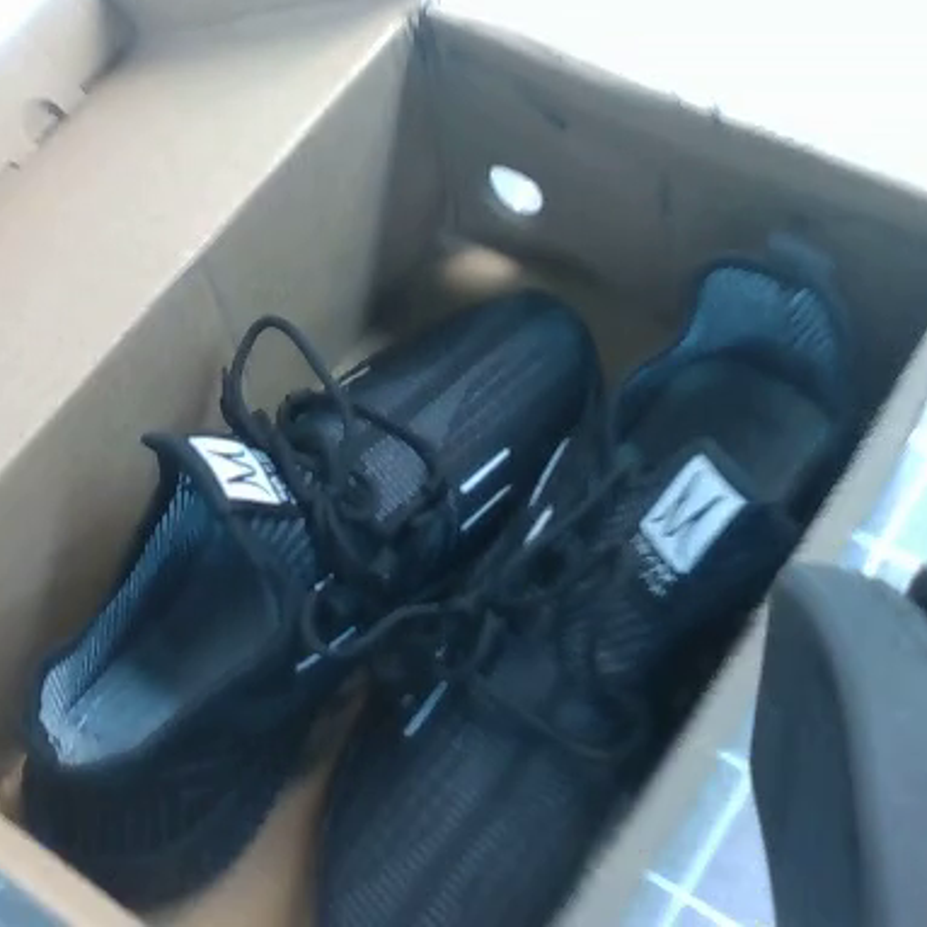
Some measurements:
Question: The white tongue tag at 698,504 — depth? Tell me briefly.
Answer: Approximately 0.422 meters.

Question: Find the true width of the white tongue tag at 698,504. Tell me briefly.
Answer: About 0.029 meters.

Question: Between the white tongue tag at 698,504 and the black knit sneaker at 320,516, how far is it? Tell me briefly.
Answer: Roughly 0.116 meters in a straight line.

